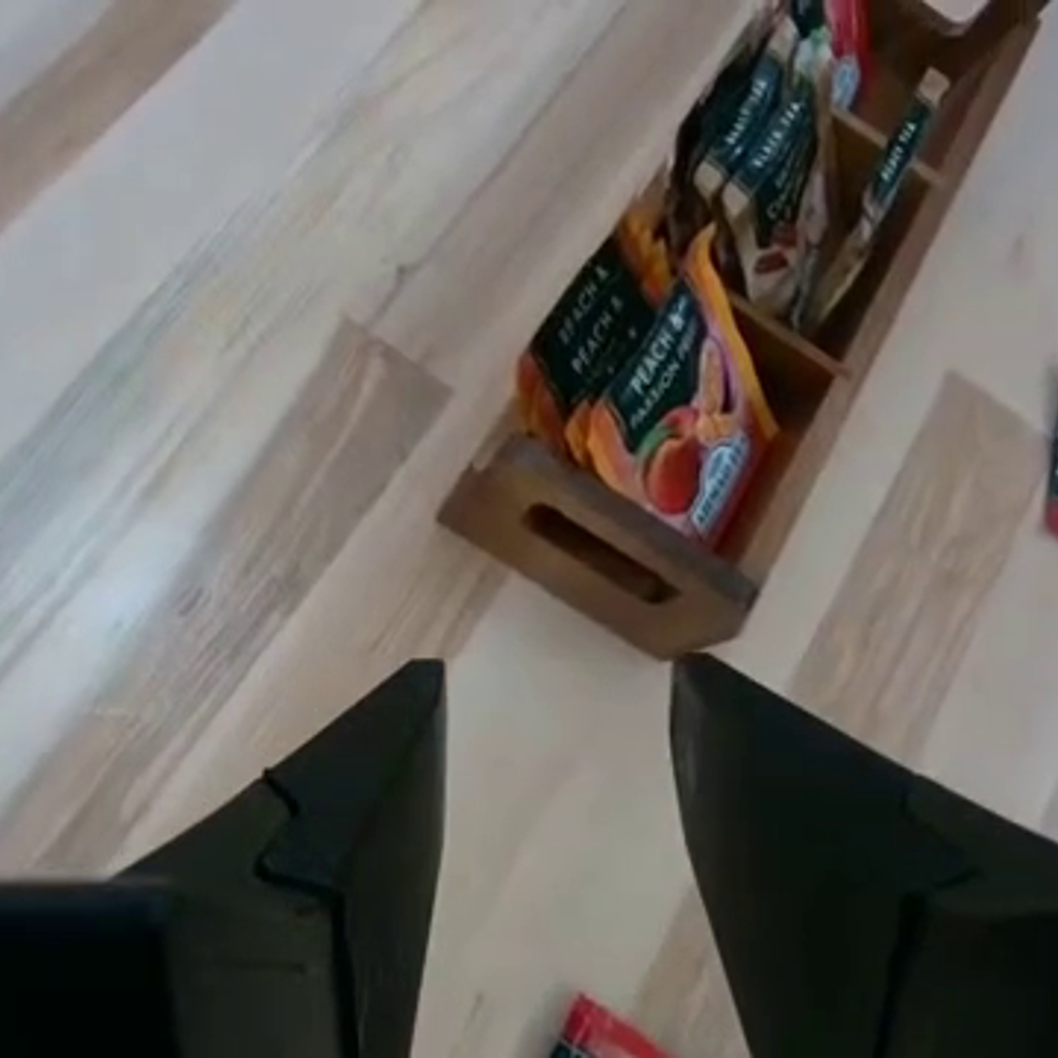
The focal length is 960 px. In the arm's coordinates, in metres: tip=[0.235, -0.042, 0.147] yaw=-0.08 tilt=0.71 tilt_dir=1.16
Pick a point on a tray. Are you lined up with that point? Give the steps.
Tray: pixel (598, 562)
Where the gripper would land, going straight down: (366, 786)
Gap right in the picture ≈ 0.052 m
Gap up in the picture ≈ 0.054 m
Picture right, in the arm's axes = (cos(yaw), sin(yaw)) = (cos(-0.08), sin(-0.08)) = (0.997, -0.080)
Picture up, in the arm's axes = (-sin(yaw), cos(yaw)) = (0.080, 0.997)
Move = gap right * picture right + gap up * picture up = 0.052 * (0.997, -0.080) + 0.054 * (0.080, 0.997) = (0.056, 0.050) m
Target = tip + move = (0.235, -0.042) + (0.056, 0.050) = (0.291, 0.008) m
Distance to move = sqrt(0.056^2 + 0.050^2) = 0.075 m
Lined up (within 0.02 m)? 0.075 >= 0.02, so no
